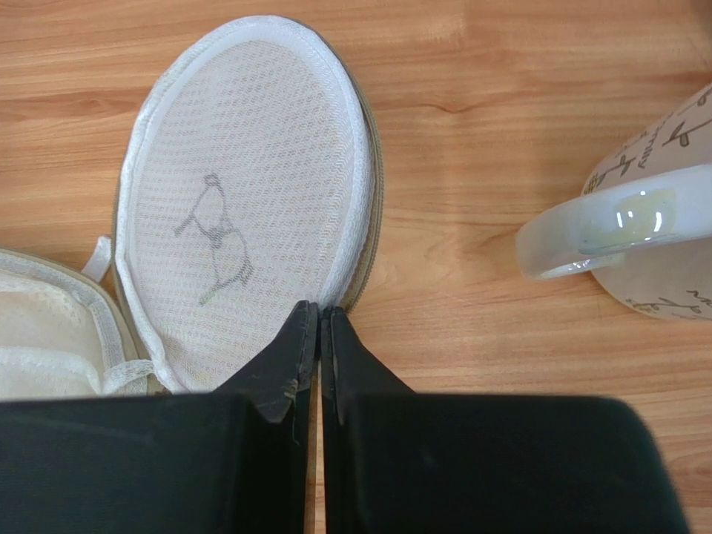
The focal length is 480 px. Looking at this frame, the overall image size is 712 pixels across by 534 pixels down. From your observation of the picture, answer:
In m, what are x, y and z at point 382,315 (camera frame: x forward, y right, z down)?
(0.233, 0.012, 0.023)

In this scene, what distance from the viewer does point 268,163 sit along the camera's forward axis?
17.1cm

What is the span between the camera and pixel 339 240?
0.148 m

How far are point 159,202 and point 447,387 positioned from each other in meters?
0.156

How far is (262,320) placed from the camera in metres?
0.166

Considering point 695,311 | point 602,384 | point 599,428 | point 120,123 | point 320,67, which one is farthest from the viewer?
point 120,123

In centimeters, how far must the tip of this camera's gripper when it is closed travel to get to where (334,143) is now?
5.6

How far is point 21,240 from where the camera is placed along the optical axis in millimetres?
242

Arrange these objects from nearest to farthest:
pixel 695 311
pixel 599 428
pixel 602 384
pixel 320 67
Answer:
pixel 599 428 < pixel 320 67 < pixel 695 311 < pixel 602 384

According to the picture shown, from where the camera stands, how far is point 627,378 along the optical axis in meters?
0.227

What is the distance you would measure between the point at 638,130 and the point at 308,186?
0.177 m

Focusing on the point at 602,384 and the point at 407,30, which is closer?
the point at 602,384

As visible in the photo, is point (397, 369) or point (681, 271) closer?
point (681, 271)

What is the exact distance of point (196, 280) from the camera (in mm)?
187

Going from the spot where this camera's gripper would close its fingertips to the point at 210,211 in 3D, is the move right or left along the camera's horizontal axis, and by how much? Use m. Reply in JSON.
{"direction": "left", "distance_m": 0.047}

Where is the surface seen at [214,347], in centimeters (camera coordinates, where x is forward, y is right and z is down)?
(17.8, -5.4, 3.1)

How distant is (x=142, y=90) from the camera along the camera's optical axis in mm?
250

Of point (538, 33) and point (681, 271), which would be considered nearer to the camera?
point (681, 271)

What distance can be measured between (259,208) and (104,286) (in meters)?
0.119

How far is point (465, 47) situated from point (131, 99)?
0.584ft

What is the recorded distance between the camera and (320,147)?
6.16 inches

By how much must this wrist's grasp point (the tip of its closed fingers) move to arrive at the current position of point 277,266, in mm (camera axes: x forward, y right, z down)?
(15, -17, -17)

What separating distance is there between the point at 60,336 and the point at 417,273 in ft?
0.559

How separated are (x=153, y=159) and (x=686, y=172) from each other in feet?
0.633

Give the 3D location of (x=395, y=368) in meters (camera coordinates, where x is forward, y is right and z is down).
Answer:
(0.231, 0.019, 0.048)

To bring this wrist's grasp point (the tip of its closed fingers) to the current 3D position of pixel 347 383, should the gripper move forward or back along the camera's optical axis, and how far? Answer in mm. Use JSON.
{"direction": "back", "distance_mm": 63}

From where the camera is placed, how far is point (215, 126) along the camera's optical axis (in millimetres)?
187
